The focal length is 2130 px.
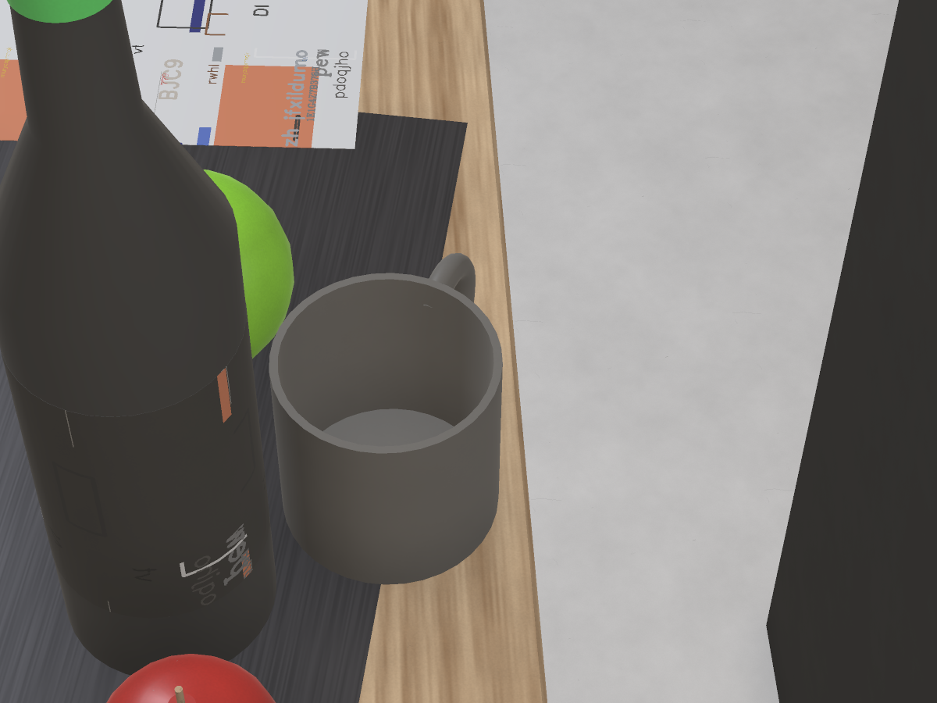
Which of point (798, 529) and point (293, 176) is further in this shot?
point (798, 529)

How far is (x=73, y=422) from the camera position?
0.637m

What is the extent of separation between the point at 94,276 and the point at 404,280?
0.610 feet

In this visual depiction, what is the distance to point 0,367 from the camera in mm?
837

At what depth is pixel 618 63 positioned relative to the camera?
2171 mm

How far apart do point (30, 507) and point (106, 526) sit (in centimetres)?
12.7

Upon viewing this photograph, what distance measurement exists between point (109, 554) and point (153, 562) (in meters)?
0.014

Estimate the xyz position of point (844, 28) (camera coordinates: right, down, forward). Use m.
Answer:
(0.390, -0.335, 2.207)

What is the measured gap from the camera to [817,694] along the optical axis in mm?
1539

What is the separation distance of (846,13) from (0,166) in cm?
146.8

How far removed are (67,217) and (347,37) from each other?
0.392 m

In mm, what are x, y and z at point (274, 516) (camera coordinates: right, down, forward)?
(-72, 62, 792)

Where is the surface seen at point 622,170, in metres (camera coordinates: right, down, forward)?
(0.150, -0.176, 2.073)

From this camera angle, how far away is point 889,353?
1.283 meters

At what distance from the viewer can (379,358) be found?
31.36 inches

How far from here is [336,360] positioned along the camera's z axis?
789 mm

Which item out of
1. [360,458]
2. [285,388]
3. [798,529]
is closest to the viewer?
[360,458]

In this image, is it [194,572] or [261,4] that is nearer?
[194,572]

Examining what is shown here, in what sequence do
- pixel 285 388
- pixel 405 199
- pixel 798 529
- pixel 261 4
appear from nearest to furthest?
pixel 285 388, pixel 405 199, pixel 261 4, pixel 798 529

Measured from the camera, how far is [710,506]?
1817 millimetres

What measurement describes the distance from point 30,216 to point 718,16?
1698 mm

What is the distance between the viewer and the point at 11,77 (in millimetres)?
943
